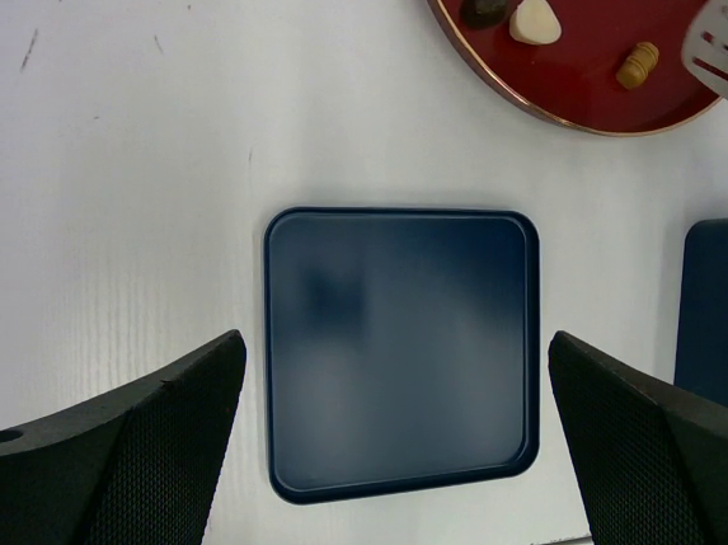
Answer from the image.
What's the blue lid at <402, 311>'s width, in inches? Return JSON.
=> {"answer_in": 7.4}
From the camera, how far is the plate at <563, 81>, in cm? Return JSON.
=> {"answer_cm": 35.6}
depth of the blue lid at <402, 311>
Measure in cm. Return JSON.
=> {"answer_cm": 33.0}
